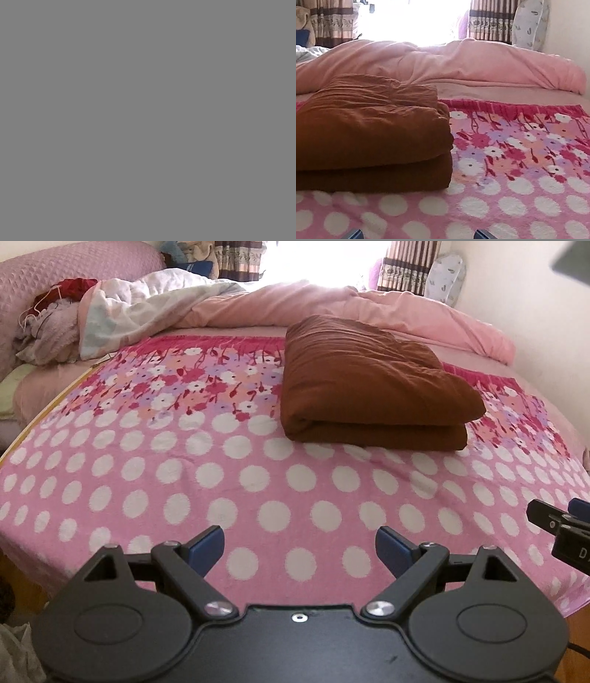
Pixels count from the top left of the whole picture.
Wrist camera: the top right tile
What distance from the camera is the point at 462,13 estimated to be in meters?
2.841

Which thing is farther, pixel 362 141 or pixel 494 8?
pixel 494 8

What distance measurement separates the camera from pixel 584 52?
1.838 metres

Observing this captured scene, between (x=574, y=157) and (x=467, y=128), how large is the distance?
9.65 inches

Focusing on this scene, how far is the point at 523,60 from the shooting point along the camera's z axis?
3.494 ft

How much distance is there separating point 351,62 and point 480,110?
1.822 ft

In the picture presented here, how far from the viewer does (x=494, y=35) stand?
8.892ft

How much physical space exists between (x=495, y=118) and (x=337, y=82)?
1.242ft

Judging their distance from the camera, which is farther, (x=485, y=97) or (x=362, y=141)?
(x=485, y=97)

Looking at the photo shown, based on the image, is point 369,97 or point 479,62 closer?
point 369,97

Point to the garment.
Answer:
(362, 138)

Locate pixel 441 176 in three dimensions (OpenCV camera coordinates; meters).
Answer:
(-0.001, 0.081, 0.374)

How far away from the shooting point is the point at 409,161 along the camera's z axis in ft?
1.157

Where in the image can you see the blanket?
[524,210]

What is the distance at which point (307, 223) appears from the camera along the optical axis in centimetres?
29.5

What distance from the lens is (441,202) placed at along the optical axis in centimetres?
36.1

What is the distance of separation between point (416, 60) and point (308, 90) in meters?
0.441

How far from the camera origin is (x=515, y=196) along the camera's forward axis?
0.386 metres

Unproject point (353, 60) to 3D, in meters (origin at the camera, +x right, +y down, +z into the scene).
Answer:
(-0.333, -0.237, 0.977)
